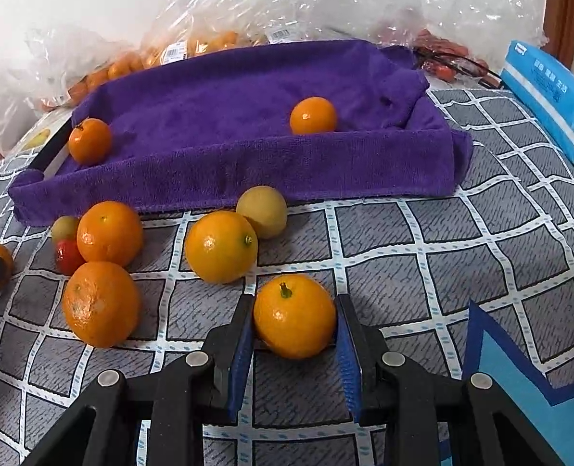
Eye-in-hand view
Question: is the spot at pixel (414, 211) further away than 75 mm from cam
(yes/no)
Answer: yes

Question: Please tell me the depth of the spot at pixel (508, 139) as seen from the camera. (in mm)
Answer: about 188 mm

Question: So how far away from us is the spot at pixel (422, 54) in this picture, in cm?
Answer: about 27.7 cm

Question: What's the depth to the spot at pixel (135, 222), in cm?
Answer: about 14.7 cm

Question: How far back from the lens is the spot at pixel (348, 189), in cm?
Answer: about 16.0 cm

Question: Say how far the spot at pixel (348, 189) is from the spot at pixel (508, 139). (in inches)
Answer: about 6.4 in

